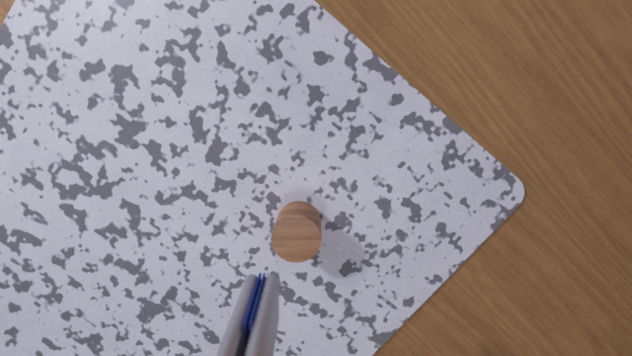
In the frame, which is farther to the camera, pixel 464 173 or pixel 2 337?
pixel 2 337

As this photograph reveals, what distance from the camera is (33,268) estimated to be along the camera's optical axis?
0.232 metres

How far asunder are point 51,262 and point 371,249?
0.220 metres

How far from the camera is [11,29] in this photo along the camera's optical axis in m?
0.199

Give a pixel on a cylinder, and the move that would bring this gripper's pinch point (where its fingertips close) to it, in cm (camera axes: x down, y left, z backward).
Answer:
(296, 232), offset (-0.9, -0.7, -8.1)

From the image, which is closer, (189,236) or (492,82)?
(492,82)

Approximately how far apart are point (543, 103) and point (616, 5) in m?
0.065

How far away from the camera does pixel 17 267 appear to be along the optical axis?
232 mm

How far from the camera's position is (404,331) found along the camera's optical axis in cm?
24.4

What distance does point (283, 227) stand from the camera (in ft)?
0.634

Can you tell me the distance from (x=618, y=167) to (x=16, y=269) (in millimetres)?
410

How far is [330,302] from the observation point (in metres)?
0.236

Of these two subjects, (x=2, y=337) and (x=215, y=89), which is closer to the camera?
(x=215, y=89)

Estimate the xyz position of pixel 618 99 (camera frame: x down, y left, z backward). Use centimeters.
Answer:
(-4.9, -18.7, -20.7)

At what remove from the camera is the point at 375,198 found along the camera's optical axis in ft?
0.720

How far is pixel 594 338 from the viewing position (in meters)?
0.244

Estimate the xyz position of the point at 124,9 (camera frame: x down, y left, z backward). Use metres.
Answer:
(-0.098, 0.112, -0.196)

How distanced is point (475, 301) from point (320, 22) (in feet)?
0.702
